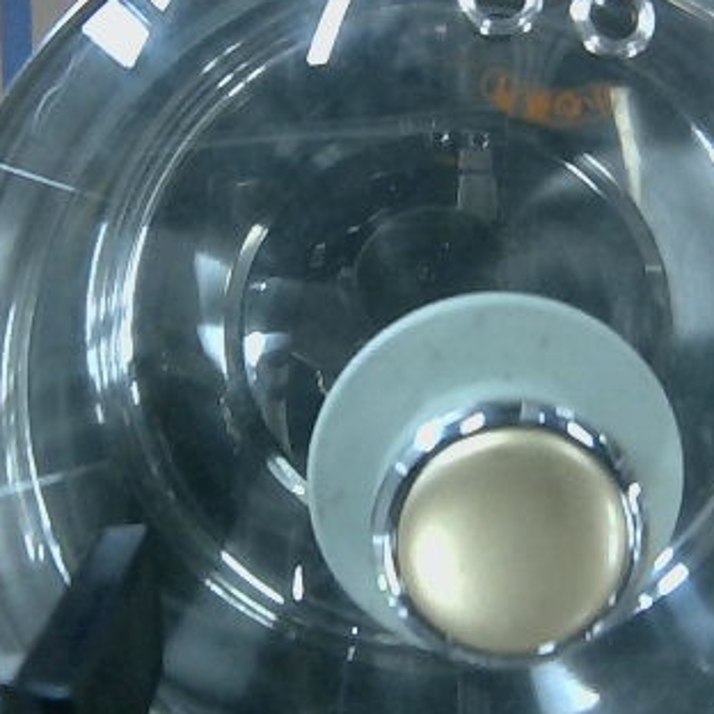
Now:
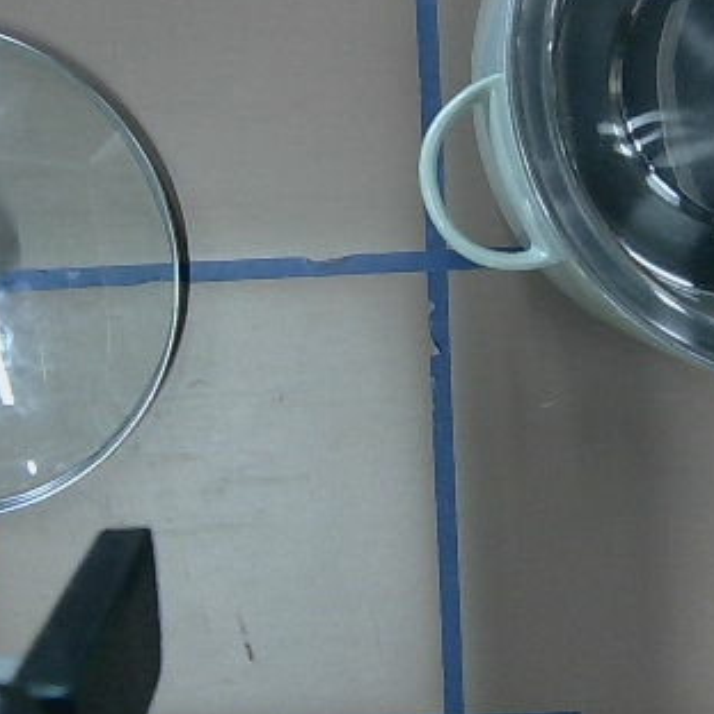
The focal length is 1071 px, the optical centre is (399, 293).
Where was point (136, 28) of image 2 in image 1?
out of view
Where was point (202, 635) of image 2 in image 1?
out of view
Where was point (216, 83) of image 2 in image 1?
out of view
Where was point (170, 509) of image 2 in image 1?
out of view
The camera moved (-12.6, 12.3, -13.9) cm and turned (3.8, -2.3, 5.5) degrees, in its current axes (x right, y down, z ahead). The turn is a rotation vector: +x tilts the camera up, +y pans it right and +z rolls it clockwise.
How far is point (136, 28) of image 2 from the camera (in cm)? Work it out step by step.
In image 1: out of view, so can't triangulate
Depth ≈ 49.8 cm
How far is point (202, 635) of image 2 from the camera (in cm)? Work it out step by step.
In image 1: out of view, so can't triangulate
Depth ≈ 53.4 cm
